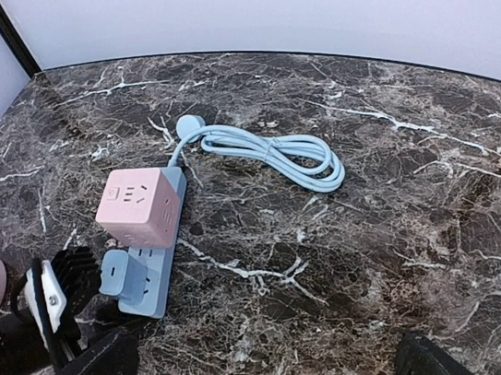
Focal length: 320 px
Prompt: From fingertips to the blue power strip at (137, 273), what's the distance? Use a full sentence.
Response: The blue power strip at (137, 273) lies roughly 21.7 centimetres from the fingertips.

Prompt: Is the pink cube at (138, 207) sitting left or right of the fingertips? Use a full sentence.
Response: The side of the gripper that the pink cube at (138, 207) is on is the left.

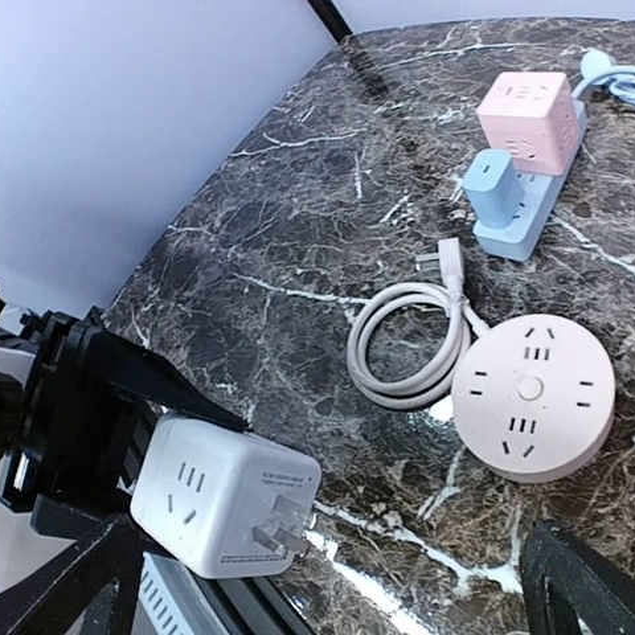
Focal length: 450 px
Prompt: From fingertips to the blue power strip at (512, 201), what's the distance? Use a full sentence.
Response: The blue power strip at (512, 201) lies roughly 28.6 centimetres from the fingertips.

Prompt: Is the white socket adapter block at (533, 384) sitting left or right of the fingertips? Use a full sentence.
Response: The side of the gripper that the white socket adapter block at (533, 384) is on is the right.

